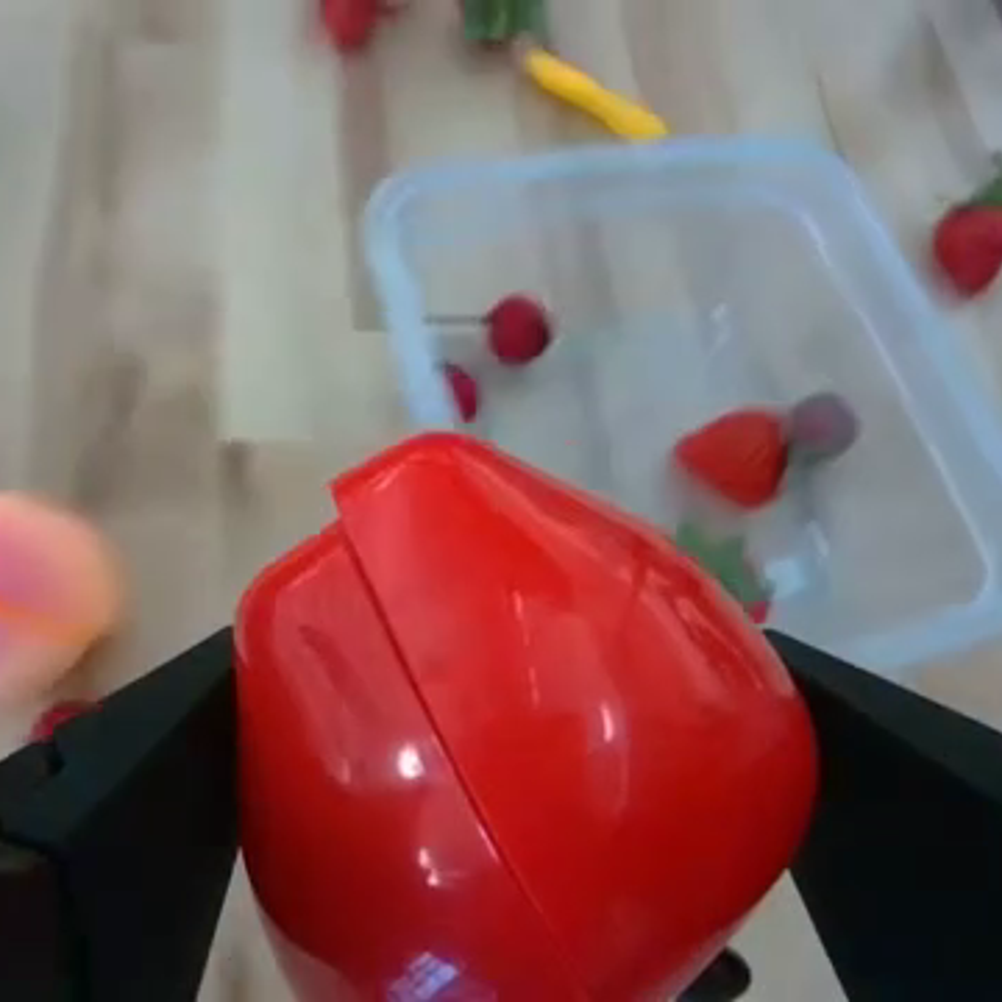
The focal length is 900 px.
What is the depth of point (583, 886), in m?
0.07
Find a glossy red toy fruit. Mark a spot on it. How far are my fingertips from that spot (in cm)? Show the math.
Where the fingertips would meet: at (500, 668), depth ≈ 11.0 cm
Glossy red toy fruit: at (524, 727), depth ≈ 7.8 cm
Forward = object depth - fingertip depth = 7.8 - 11.0 = -3.2 cm
Right of the fingertips ≈ -0.1 cm
Down from the fingertips ≈ 0.0 cm
Distance = √(forward² + right² + down²) = √((-3.2)² + (-0.1)² + 0.0²) = 3.2 cm
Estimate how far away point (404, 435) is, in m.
0.30
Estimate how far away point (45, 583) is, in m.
0.22
